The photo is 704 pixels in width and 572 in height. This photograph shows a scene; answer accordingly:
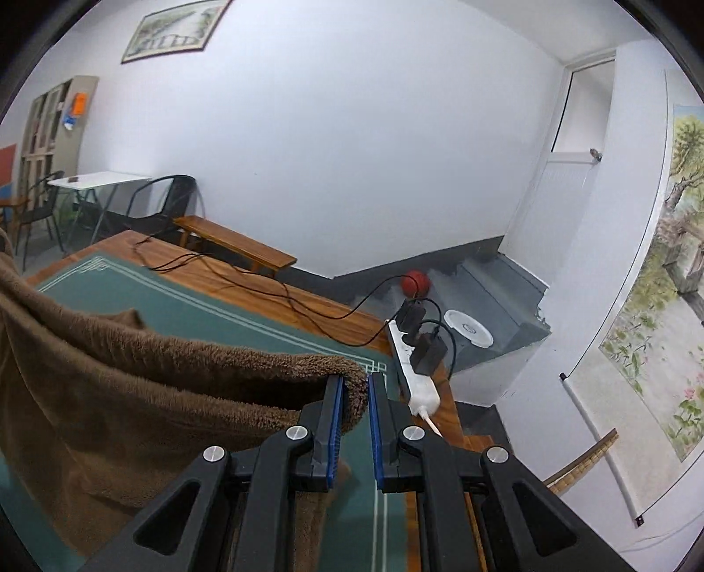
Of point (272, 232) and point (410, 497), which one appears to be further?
point (272, 232)

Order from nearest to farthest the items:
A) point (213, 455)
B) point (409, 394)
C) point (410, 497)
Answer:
point (213, 455), point (410, 497), point (409, 394)

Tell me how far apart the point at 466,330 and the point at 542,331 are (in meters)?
0.41

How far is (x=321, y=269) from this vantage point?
2.21 meters

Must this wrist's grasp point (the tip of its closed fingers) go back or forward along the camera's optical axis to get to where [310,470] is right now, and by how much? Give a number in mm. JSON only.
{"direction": "back", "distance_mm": 67}

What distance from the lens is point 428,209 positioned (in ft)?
6.38

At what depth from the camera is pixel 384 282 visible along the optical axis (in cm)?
217.9

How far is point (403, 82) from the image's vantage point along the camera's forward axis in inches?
55.96

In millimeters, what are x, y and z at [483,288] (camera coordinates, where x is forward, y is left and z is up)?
(1554, -804, 122)

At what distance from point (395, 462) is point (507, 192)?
2.32 metres

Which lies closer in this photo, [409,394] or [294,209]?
[409,394]

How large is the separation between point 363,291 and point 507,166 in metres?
1.60

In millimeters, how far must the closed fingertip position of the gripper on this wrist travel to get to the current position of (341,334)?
441

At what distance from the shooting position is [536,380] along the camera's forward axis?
1.08 m

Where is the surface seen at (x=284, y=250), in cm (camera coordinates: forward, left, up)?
(211.6, 55.9, 47.1)

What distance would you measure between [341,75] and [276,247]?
1.46 m

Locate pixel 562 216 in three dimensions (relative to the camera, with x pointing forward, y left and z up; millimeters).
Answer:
(1200, -1242, 546)

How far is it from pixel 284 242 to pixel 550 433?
2.15 meters

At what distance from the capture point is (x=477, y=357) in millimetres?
1229

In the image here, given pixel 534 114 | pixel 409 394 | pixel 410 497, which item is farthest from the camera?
pixel 534 114

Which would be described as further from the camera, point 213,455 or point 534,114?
point 534,114

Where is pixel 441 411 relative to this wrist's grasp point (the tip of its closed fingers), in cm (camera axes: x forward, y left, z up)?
(32.7, -15.8, -15.2)

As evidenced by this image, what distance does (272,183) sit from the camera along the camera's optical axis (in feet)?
6.05

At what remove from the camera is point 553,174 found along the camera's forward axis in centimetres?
136.0

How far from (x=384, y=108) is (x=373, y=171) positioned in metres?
0.50

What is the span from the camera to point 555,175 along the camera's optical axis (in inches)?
52.37

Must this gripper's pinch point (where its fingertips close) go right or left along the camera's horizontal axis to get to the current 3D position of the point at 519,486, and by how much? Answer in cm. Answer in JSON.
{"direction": "right", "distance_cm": 4.0}
